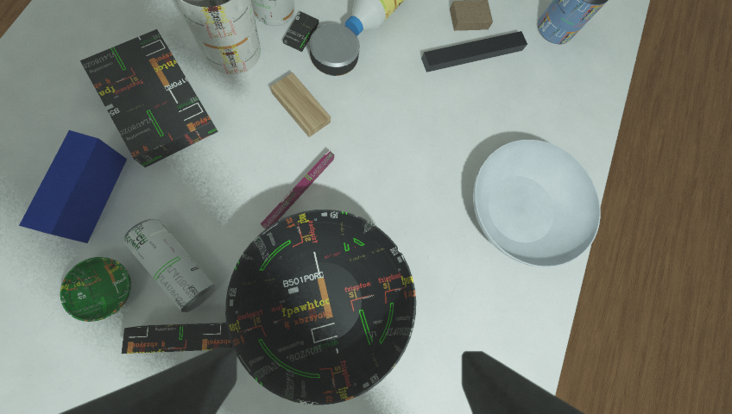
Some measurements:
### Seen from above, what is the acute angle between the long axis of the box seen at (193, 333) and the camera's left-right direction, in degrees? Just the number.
2

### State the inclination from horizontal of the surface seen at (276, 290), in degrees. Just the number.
42

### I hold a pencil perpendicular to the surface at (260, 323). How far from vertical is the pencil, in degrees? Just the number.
55

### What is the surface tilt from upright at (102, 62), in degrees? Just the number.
90

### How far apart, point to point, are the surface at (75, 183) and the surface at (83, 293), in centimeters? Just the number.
15.7

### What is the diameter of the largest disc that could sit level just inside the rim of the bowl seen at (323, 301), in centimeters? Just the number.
22.3

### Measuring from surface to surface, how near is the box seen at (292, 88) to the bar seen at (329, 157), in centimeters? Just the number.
4.3

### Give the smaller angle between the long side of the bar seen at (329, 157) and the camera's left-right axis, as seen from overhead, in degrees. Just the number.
51

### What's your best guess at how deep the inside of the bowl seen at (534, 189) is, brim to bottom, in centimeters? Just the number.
5.2

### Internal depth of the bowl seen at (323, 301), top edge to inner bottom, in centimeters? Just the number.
10.9

